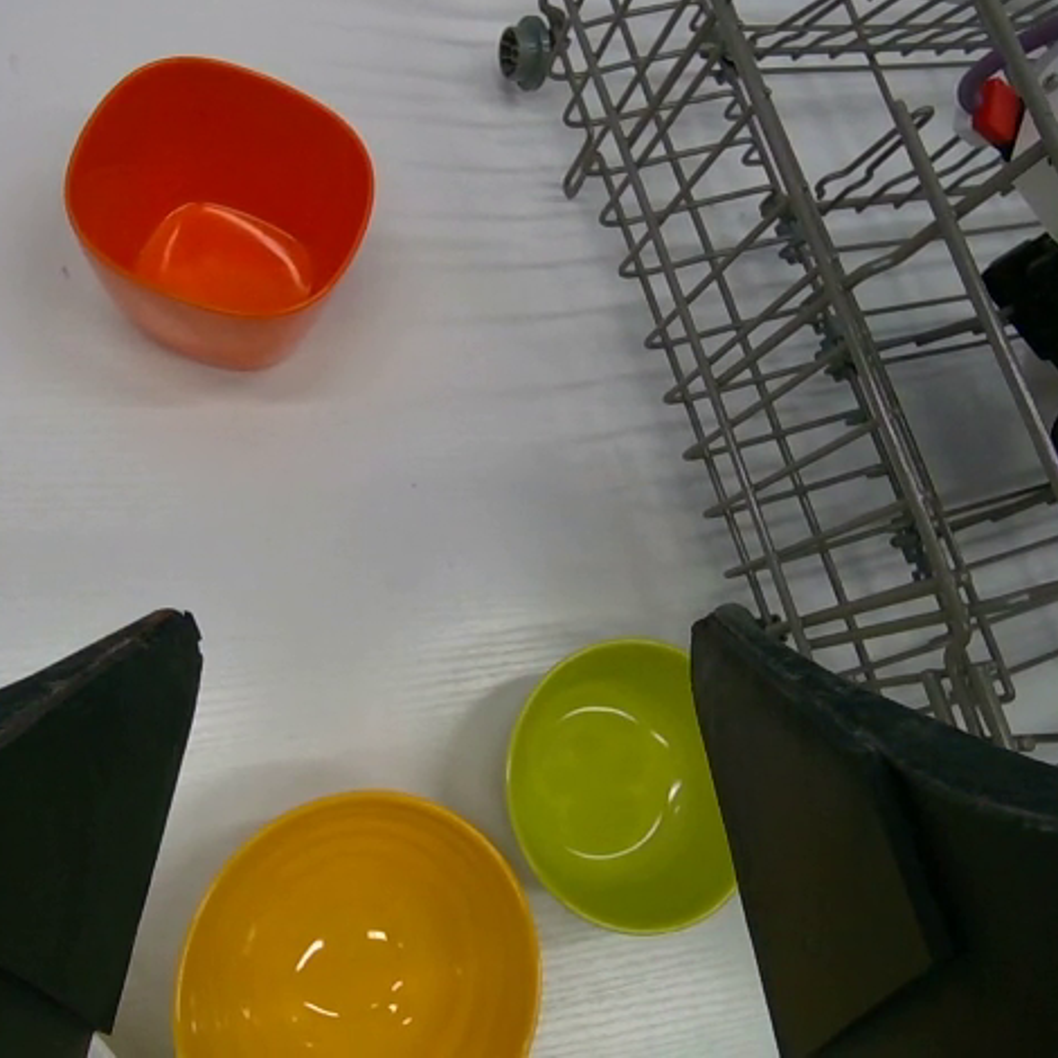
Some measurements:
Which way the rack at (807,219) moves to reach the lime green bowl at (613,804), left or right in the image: left.
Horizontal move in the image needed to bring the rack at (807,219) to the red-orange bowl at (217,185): left.
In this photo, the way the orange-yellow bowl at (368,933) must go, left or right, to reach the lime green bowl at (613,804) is right.
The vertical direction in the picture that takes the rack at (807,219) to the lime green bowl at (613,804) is down.
